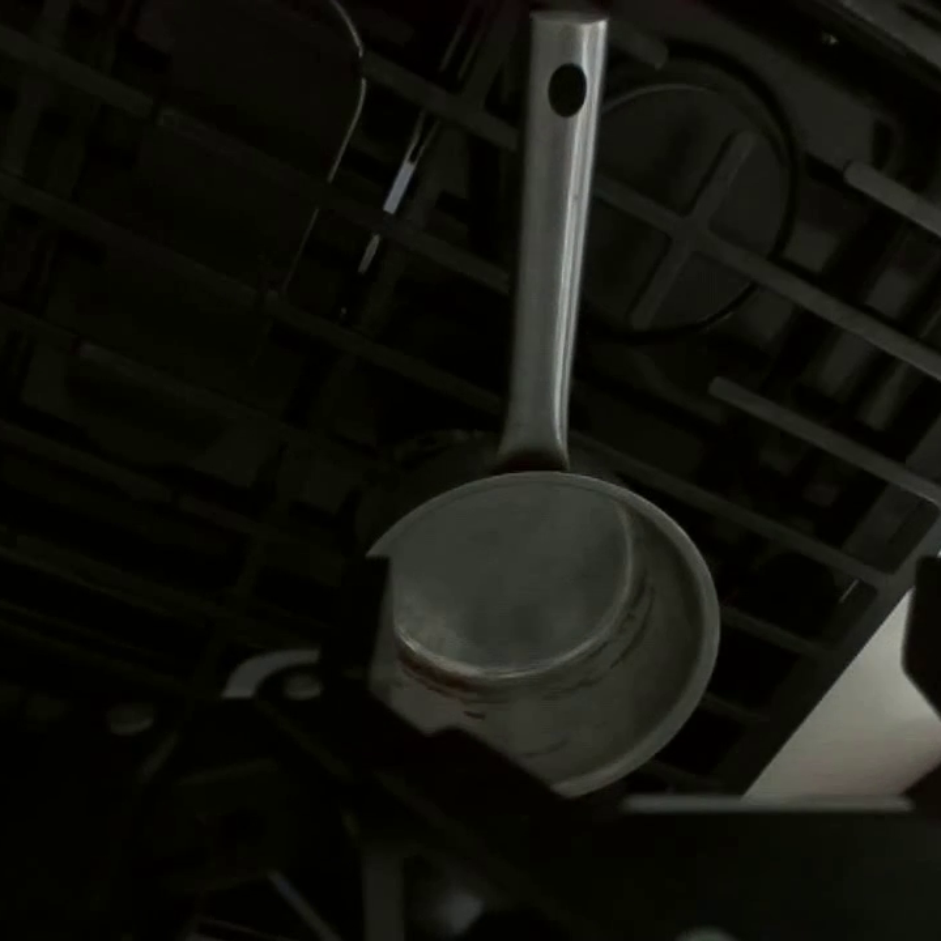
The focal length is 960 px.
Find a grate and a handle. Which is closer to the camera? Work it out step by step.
Grate: pixel (39, 452), depth ≈ 43.5 cm
Handle: pixel (533, 433), depth ≈ 34.6 cm
Depths: 34.6 < 43.5
Answer: handle
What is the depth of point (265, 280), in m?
0.412
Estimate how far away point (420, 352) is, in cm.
42.6
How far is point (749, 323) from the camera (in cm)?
42.8
